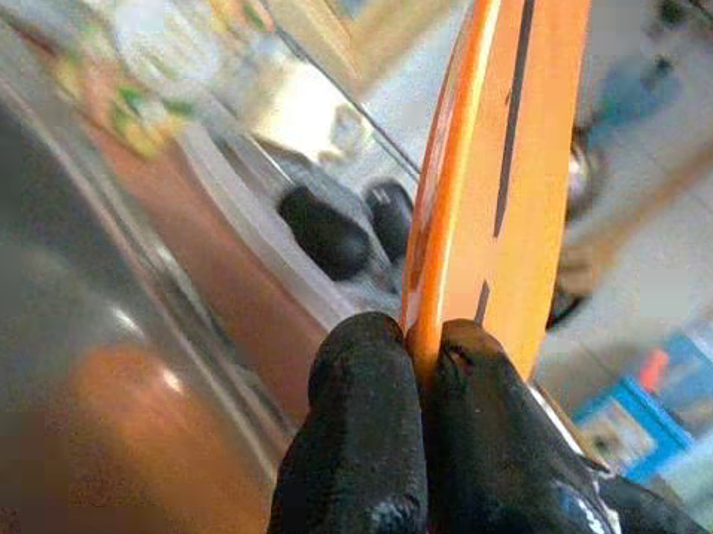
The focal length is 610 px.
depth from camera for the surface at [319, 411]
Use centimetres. 7.0
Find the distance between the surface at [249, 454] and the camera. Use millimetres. 228
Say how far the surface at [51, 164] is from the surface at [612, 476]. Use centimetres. 27.1
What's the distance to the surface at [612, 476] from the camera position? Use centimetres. 21.5
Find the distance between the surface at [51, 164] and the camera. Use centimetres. 27.5
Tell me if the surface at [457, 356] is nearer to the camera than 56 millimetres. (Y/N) N
